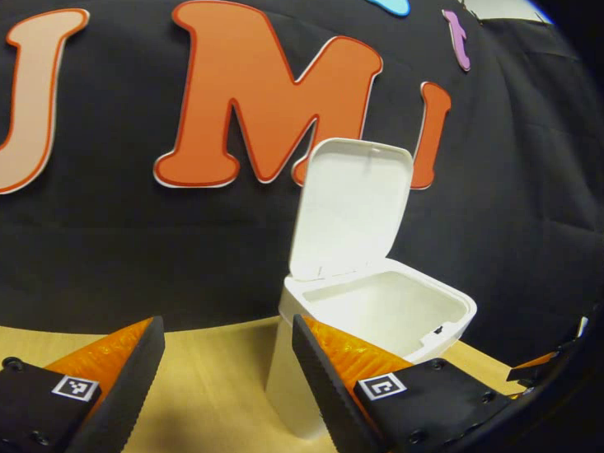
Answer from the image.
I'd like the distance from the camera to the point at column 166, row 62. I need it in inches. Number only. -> 9.4
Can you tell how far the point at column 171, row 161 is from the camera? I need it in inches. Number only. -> 12.5
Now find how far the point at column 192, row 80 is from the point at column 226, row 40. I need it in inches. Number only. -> 3.2
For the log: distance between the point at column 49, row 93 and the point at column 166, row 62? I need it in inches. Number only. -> 6.6
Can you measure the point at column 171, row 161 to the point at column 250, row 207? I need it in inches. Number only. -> 6.3
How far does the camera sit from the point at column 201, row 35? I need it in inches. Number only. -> 9.3
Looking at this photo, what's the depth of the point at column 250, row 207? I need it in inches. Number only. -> 17.0
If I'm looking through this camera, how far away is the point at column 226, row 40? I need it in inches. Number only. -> 10.1
